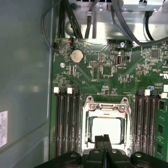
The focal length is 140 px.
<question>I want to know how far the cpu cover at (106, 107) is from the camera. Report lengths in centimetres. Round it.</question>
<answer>21</answer>
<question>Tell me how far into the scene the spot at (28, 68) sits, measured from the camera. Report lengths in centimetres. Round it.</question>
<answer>16</answer>
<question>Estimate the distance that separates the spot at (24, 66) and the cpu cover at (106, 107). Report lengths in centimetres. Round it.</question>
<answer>13</answer>
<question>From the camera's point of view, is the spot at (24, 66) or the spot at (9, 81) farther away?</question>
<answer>spot at (24, 66)</answer>
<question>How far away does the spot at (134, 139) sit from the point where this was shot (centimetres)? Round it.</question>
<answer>21</answer>
